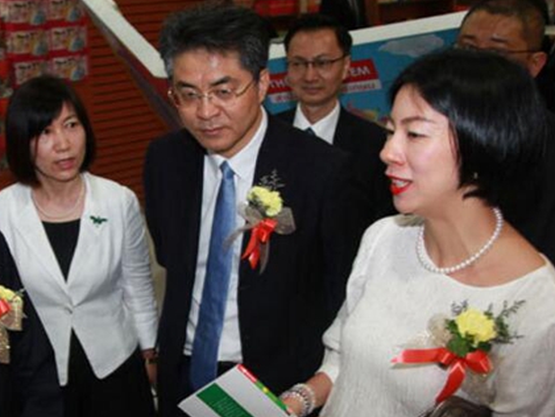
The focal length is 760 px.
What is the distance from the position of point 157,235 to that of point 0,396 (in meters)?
0.79

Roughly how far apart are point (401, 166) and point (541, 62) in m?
1.60

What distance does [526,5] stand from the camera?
3.07m

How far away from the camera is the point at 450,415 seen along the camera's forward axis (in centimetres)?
165

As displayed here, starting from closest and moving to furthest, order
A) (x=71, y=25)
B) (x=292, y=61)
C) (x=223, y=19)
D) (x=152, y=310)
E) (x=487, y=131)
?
(x=487, y=131) → (x=223, y=19) → (x=152, y=310) → (x=292, y=61) → (x=71, y=25)

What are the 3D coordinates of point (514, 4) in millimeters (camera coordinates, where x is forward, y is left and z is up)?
(3064, -867, 756)

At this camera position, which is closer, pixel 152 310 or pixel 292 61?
pixel 152 310

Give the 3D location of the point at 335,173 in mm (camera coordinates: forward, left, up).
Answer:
(2245, -160, 98)

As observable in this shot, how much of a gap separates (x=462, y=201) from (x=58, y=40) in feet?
15.3

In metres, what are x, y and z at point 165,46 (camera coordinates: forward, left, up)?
(2.22, 0.33, 0.47)

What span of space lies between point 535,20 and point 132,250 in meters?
1.73

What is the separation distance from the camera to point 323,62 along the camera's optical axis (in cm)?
332

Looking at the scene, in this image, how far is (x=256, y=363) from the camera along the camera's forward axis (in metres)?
2.21

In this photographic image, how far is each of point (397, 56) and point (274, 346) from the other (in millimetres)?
2378

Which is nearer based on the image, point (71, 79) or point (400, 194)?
point (400, 194)

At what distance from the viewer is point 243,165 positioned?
224 cm

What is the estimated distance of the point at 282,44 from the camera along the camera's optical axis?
429cm

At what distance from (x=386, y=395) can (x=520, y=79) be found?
2.38ft

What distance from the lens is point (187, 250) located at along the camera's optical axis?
7.49 ft

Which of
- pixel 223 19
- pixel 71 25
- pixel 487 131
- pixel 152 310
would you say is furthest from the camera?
pixel 71 25

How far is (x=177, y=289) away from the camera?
230 cm

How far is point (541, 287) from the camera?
5.30ft

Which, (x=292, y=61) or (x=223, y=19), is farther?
(x=292, y=61)
